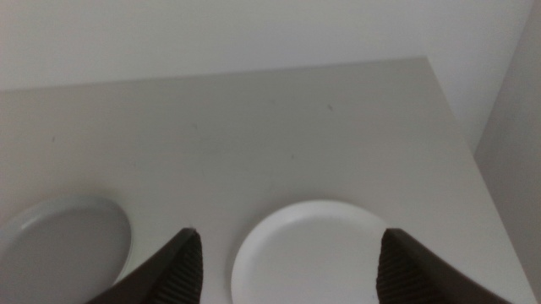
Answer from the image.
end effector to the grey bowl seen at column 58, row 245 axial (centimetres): 28.1
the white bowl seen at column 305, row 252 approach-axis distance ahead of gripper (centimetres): 24.5
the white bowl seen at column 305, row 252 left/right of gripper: right
